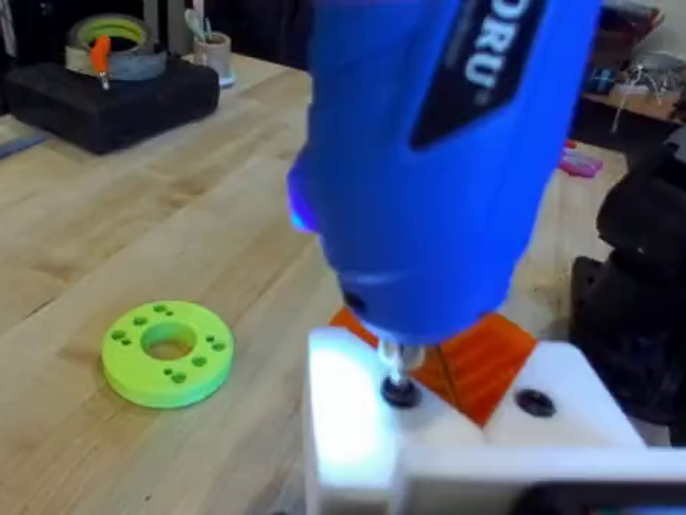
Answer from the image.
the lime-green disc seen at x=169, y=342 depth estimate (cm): 37.7
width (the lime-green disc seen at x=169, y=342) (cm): 8.6
